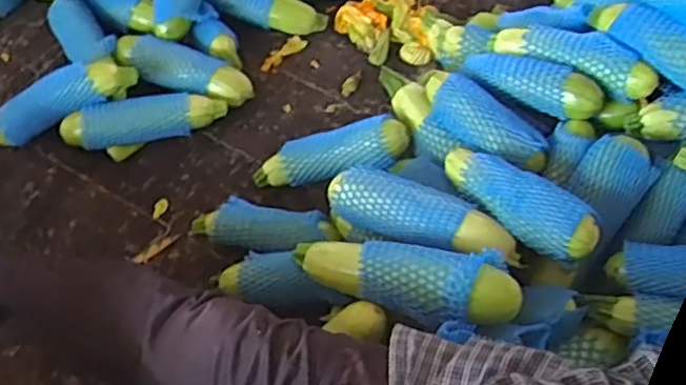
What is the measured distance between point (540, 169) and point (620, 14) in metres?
0.23

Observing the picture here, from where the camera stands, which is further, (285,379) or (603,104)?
(603,104)

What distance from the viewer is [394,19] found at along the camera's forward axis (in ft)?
3.92

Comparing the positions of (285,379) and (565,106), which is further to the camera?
(565,106)

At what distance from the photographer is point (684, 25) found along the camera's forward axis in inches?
32.30

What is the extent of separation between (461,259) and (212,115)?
49.9 cm

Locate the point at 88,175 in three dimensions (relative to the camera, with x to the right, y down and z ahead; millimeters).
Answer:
(-375, -26, 1011)

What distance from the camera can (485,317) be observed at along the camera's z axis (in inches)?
27.55

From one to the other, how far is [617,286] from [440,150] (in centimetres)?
28.0

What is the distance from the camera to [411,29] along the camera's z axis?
1.18 metres

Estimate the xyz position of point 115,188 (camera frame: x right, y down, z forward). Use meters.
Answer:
(-0.334, -0.005, 1.004)

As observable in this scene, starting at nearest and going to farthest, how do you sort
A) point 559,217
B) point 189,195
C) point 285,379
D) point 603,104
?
point 285,379
point 559,217
point 603,104
point 189,195

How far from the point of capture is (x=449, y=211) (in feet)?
2.59

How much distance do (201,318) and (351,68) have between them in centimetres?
63.4

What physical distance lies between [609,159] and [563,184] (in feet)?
0.20

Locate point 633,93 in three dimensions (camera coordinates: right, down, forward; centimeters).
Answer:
(36.8, -12.6, 86.6)

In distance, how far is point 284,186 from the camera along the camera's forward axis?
100.3 centimetres

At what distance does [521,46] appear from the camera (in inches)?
37.24

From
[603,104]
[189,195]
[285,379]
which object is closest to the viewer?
[285,379]

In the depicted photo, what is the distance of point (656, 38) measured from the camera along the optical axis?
84.3cm

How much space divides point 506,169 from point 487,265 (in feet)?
0.49

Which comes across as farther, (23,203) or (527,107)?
(23,203)

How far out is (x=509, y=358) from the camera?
1.895 ft
